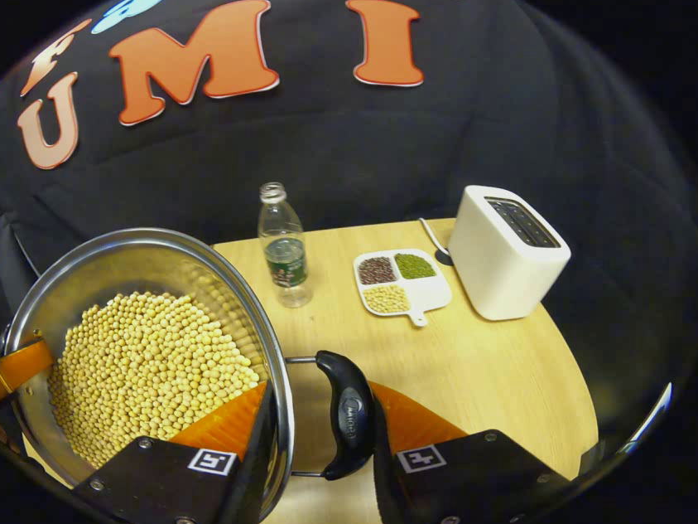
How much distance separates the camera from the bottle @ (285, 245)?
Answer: about 0.325 meters
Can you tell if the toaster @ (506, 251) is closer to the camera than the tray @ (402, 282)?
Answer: yes
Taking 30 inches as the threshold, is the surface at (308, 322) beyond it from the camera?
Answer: no
